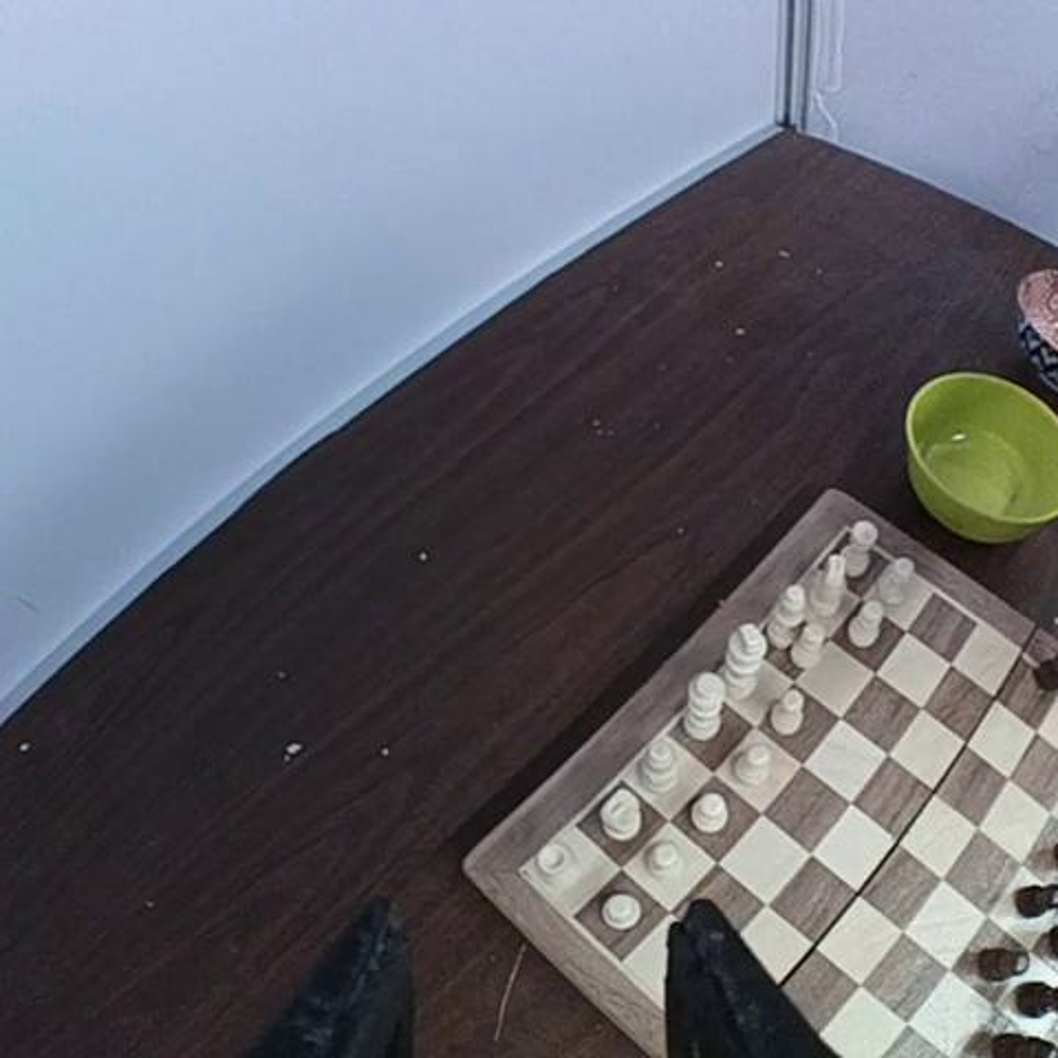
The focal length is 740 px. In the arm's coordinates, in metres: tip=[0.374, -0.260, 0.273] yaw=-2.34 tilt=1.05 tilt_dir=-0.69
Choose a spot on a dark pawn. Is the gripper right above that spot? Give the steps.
Dark pawn: at (1037, 902)
Where the gripper would land: (618, 983)
Error right in the picture ≈ 0.191 m
Error up in the picture ≈ 0.008 m
Picture right, in the arm's axes = (cos(yaw), sin(yaw)) = (cos(-2.34), sin(-2.34)) = (-0.696, -0.718)
Picture up, in the arm's axes = (-sin(yaw), cos(yaw)) = (0.718, -0.696)
Move = error right · picture right + error up · picture up = 0.191 · (-0.696, -0.718) + 0.008 · (0.718, -0.696) = (-0.127, -0.143) m
New position = tip + move = (0.374, -0.260) + (-0.127, -0.143) = (0.247, -0.403) m
Distance to move = √((-0.127)² + (-0.143)²) = 0.191 m
Lined up (within 0.02 m)? 0.191 ≥ 0.02, so no
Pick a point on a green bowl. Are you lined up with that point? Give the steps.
Green bowl: at (992, 457)
Where the gripper would land: (618, 983)
Error right in the picture ≈ 0.255 m
Error up in the picture ≈ 0.272 m
Picture right, in the arm's axes = (cos(yaw), sin(yaw)) = (cos(-2.34), sin(-2.34)) = (-0.696, -0.718)
Picture up, in the arm's axes = (-sin(yaw), cos(yaw)) = (0.718, -0.696)
Move = error right · picture right + error up · picture up = 0.255 · (-0.696, -0.718) + 0.272 · (0.718, -0.696) = (0.018, -0.372) m
New position = tip + move = (0.374, -0.260) + (0.018, -0.372) = (0.392, -0.632) m
Distance to move = √(0.018² + (-0.372)²) = 0.372 m
Lined up (within 0.02 m)? 0.372 ≥ 0.02, so no
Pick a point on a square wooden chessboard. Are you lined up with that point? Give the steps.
Square wooden chessboard: at (920, 799)
Where the gripper would land: (618, 983)
Error right in the picture ≈ 0.145 m
Error up in the picture ≈ 0.070 m
Picture right, in the arm's axes = (cos(yaw), sin(yaw)) = (cos(-2.34), sin(-2.34)) = (-0.696, -0.718)
Picture up, in the arm's axes = (-sin(yaw), cos(yaw)) = (0.718, -0.696)
Move = error right · picture right + error up · picture up = 0.145 · (-0.696, -0.718) + 0.070 · (0.718, -0.696) = (-0.051, -0.153) m
New position = tip + move = (0.374, -0.260) + (-0.051, -0.153) = (0.323, -0.413) m
Distance to move = √((-0.051)² + (-0.153)²) = 0.161 m
Lined up (within 0.02 m)? 0.161 ≥ 0.02, so no
